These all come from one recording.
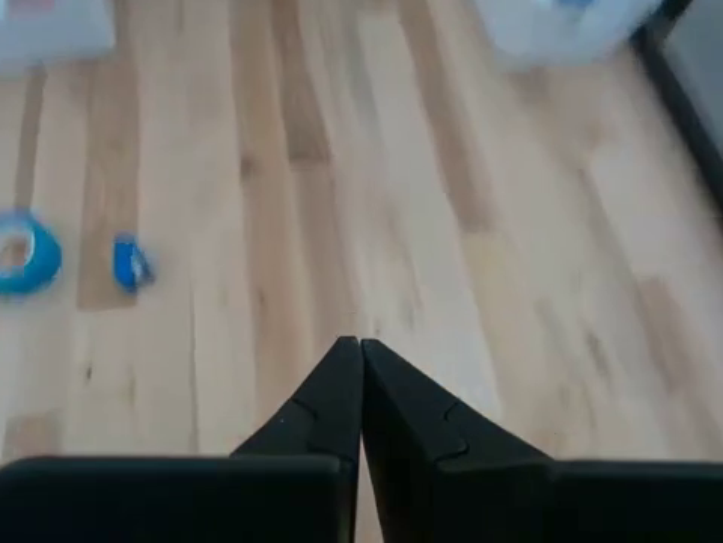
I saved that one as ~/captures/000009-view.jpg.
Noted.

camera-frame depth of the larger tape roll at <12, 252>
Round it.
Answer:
37 cm.
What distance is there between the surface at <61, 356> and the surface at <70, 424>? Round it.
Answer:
5 cm.
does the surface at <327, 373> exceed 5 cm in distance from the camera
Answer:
Yes.
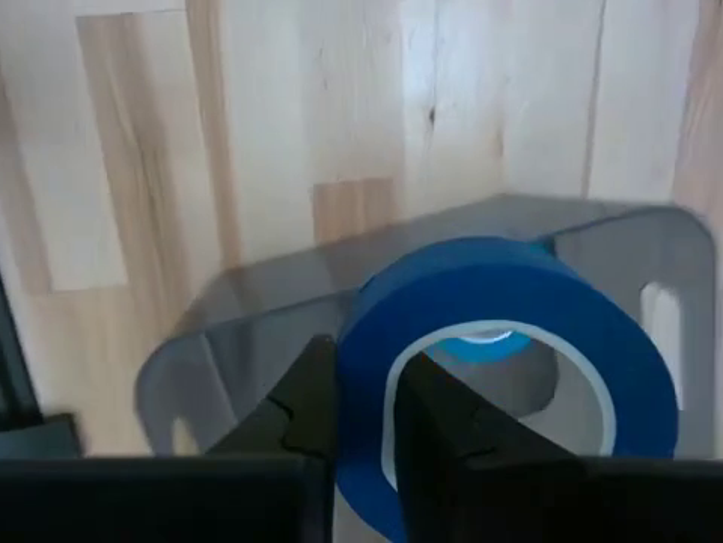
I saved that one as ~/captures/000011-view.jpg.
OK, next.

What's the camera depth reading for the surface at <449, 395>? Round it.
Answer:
8 cm.
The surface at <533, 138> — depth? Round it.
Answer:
23 cm.
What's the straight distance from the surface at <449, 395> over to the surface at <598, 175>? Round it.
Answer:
20 cm.
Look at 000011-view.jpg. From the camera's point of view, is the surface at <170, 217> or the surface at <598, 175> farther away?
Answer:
The surface at <598, 175>.
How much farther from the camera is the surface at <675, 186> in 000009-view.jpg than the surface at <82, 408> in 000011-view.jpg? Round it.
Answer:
23 cm.
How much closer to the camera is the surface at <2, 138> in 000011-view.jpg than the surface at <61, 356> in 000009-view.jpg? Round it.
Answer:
15 cm.
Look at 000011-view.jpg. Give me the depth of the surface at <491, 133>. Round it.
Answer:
23 cm.
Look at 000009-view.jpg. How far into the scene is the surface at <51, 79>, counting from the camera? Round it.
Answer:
44 cm.
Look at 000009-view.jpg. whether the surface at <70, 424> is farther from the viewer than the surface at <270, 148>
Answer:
No.
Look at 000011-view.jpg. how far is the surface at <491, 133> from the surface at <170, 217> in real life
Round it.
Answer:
15 cm.
